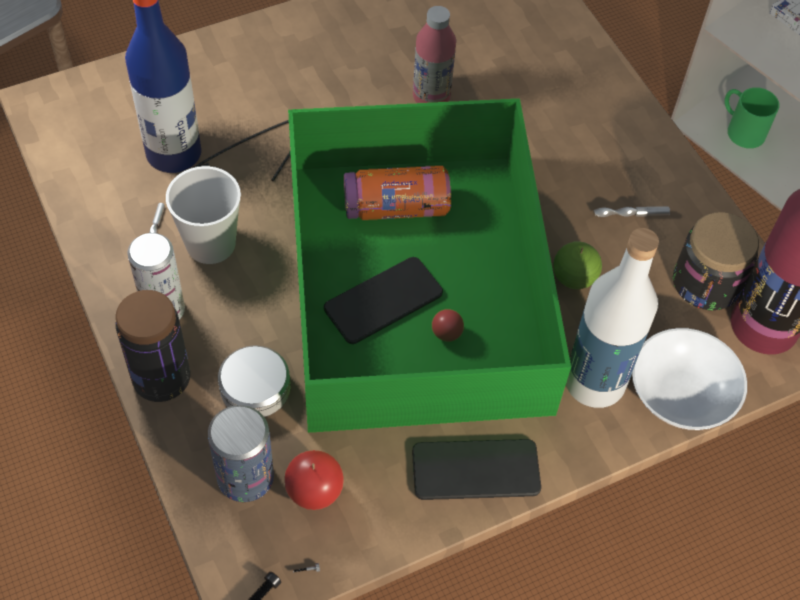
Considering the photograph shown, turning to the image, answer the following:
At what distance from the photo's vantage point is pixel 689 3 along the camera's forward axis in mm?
2938

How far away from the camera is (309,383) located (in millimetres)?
1399

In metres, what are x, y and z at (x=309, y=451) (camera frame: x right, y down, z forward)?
(-0.103, 0.172, 1.430)

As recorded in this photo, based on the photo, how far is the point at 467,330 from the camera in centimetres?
157.9

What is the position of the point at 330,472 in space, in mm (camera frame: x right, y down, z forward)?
(-78, 193, 1411)

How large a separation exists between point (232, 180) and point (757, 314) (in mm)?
664

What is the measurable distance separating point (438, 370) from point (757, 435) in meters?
1.019

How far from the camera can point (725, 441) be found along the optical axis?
2332mm

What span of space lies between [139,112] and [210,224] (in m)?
0.199

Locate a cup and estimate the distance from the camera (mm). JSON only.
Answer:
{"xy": [203, 206], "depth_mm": 1625}

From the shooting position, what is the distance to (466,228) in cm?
166.3

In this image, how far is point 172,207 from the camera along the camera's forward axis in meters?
1.565

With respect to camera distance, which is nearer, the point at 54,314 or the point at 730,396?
the point at 730,396

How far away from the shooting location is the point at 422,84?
174.0 centimetres

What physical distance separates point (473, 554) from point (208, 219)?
2.841 ft

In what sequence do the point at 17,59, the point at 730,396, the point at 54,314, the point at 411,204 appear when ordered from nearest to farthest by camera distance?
the point at 730,396 < the point at 411,204 < the point at 54,314 < the point at 17,59

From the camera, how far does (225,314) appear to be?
5.193 feet
